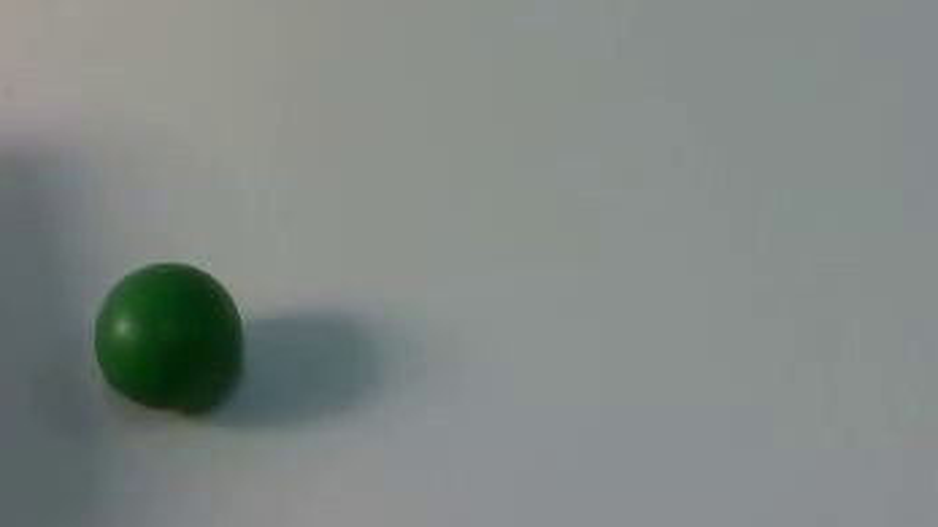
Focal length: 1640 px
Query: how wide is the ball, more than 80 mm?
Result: nope
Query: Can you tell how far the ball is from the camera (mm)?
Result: 474 mm
